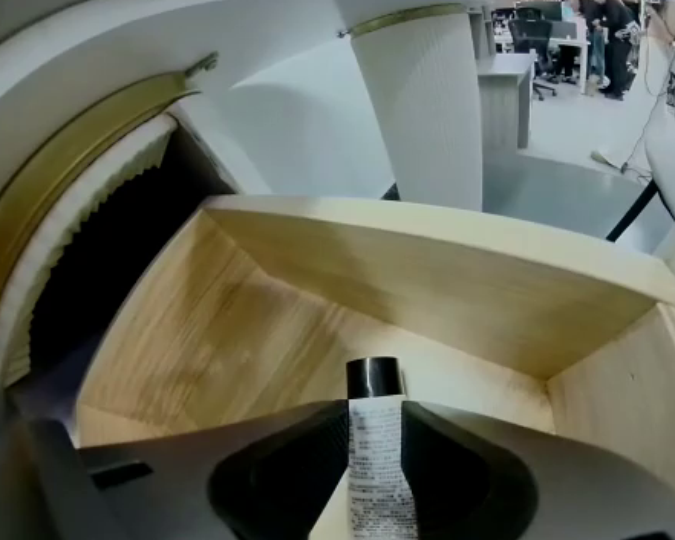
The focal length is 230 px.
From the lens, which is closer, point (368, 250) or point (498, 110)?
point (368, 250)

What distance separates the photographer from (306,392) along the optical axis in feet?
0.529

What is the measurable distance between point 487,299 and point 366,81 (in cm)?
65.2

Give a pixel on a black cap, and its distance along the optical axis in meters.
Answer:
(374, 377), 0.113 meters

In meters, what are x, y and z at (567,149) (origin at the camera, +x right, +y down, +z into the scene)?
(1.714, -1.000, 1.167)

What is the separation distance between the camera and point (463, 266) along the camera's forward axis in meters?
0.070

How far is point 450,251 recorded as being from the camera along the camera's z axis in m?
0.068

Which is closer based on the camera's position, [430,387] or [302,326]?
[430,387]

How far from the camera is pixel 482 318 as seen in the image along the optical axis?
8.7 centimetres

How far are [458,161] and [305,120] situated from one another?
481 mm

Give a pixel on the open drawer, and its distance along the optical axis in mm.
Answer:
(504, 297), 68 mm

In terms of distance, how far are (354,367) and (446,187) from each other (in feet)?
2.081

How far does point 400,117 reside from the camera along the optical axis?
1.661 ft

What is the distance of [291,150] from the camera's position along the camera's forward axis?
0.688 m

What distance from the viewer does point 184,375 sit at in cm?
20.5

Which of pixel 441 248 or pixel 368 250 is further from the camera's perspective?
pixel 368 250

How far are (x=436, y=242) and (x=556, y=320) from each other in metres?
0.052

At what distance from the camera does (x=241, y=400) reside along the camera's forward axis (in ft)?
0.594

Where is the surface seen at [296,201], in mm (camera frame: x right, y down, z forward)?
(-21, -35, 117)
